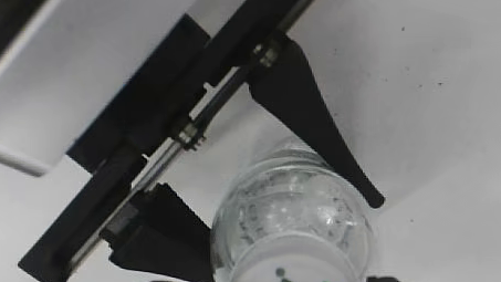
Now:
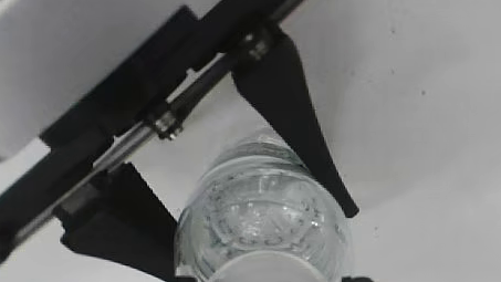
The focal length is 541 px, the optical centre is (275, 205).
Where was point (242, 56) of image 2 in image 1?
[253, 65]
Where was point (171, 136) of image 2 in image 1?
[195, 146]
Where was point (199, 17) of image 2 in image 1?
[211, 35]
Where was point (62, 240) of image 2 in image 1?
[110, 258]
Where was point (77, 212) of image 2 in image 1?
[122, 232]
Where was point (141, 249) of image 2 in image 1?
[182, 258]
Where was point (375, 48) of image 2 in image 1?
[386, 46]
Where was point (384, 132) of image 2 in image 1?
[406, 125]
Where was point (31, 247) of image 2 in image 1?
[87, 279]
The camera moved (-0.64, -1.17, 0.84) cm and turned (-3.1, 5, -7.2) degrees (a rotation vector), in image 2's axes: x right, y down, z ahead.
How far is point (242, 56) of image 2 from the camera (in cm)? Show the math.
Match in image 1: (253, 65)
Lens distortion: small
Corrected for the turn = (253, 65) rotated by (3.1, -5, 7.2) degrees = (225, 28)
Shift in y = 28 - 56 = -28 px
Pixels from centre = 28 - 205 = -177 px
Depth = (focal length * move down - pixels from centre * move ahead) / shift = (541 * (-1.17) - (-177) * 0.84) / (-28) = (-632.97 - (-148.68)) / (-28) = -484.29 / (-28) = 17.3 cm
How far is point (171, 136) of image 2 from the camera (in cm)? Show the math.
Match in image 1: (195, 146)
Lens distortion: small
Corrected for the turn = (195, 146) rotated by (3.1, -5, 7.2) degrees = (155, 102)
Shift in y = 102 - 136 = -34 px
Pixels from centre = 102 - 205 = -103 px
Depth = (focal length * move down - pixels from centre * move ahead) / shift = (541 * (-1.17) - (-103) * 0.84) / (-34) = (-632.97 - (-86.52)) / (-34) = -546.45 / (-34) = 16.1 cm
